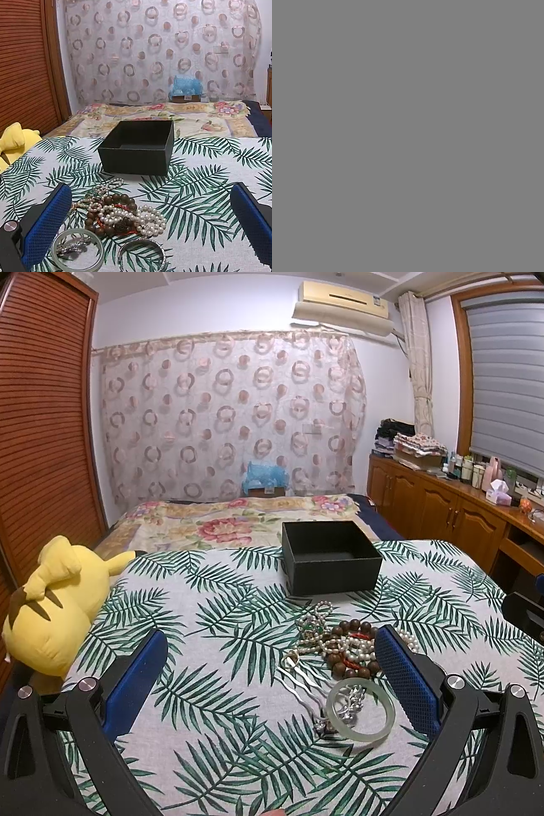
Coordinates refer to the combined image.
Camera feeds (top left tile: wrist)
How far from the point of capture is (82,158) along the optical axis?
44.8cm

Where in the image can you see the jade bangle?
[77, 256]

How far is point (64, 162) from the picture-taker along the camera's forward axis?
43.9cm

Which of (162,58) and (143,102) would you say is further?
(143,102)

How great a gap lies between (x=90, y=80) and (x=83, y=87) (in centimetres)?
13.7

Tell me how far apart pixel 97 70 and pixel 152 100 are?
30.98 inches

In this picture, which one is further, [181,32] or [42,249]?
[181,32]

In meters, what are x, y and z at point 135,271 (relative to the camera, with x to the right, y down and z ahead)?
(-0.004, 0.162, 0.193)

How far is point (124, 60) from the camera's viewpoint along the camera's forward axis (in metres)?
2.161

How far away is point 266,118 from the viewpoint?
1144 mm

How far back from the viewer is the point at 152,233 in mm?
240

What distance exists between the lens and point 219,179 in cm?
31.4

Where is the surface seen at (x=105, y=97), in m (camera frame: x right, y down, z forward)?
(-0.386, -0.487, 2.421)

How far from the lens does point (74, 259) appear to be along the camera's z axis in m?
0.215

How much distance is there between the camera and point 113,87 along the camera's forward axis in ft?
7.682

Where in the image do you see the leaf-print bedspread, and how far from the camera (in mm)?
(216,170), 337 mm

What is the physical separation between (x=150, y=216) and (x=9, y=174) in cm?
37.4

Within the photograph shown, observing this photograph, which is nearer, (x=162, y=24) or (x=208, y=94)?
(x=162, y=24)

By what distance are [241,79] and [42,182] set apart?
7.162 feet

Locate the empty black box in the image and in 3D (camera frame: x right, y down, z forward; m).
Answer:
[137,152], at (0.002, 0.028, 0.339)
